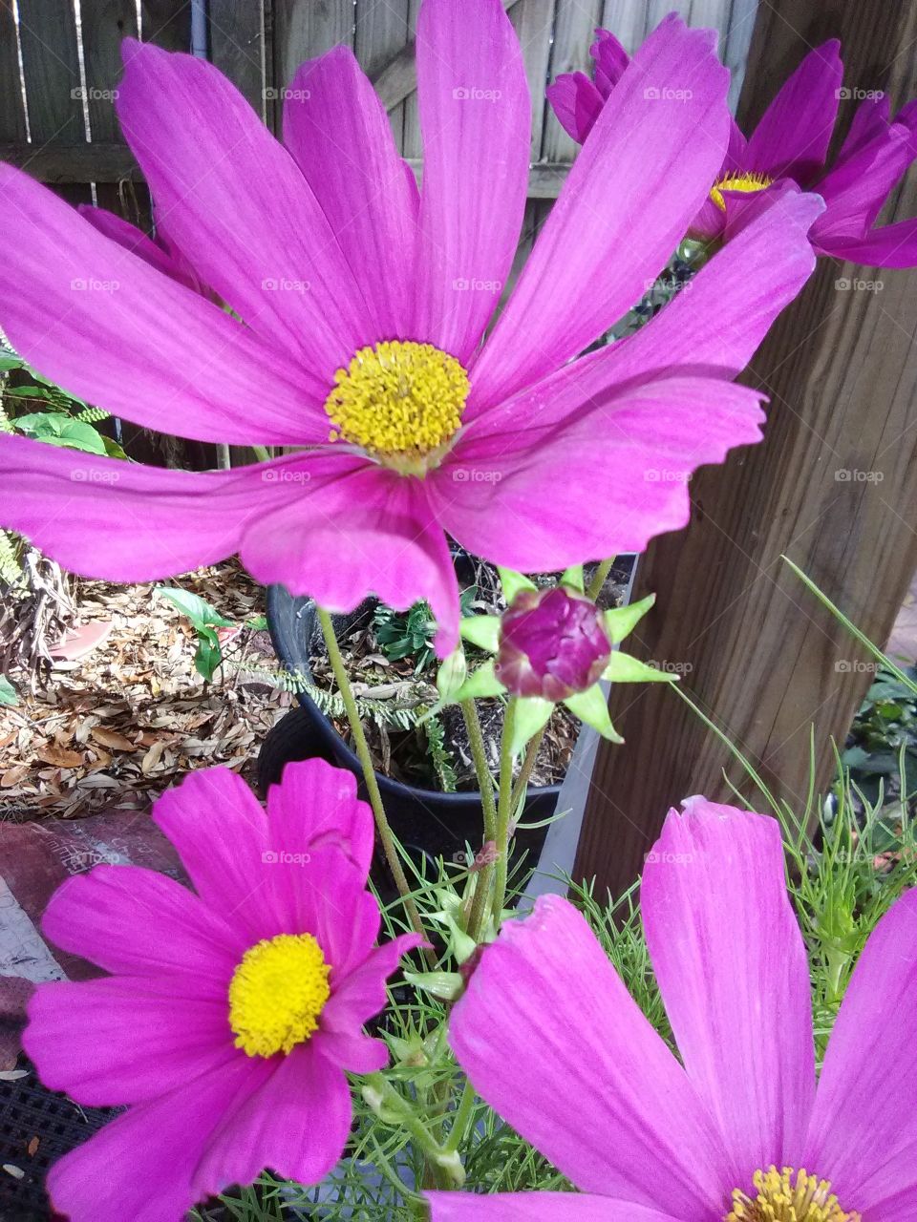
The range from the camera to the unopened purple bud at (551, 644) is 13.0 centimetres.
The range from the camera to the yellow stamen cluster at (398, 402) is 15.5 centimetres.
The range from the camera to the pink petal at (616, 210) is 13.9 centimetres.
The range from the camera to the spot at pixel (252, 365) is 15.2 centimetres.
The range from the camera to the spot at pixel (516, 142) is 14.6 centimetres.
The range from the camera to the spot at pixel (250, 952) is 17.2 centimetres.
